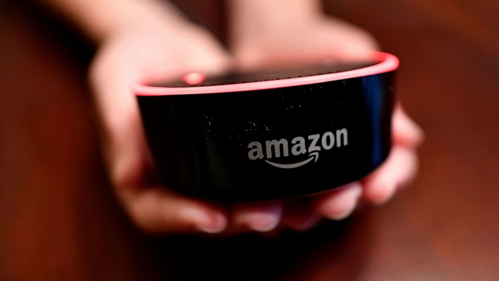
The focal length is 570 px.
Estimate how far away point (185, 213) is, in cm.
21.3
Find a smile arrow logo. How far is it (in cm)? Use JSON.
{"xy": [297, 164], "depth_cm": 18.2}
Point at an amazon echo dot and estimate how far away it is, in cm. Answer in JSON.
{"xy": [270, 129], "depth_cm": 17.6}
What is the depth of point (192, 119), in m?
0.179
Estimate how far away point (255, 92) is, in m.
0.172
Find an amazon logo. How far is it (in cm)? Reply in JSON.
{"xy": [297, 148], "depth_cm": 18.0}
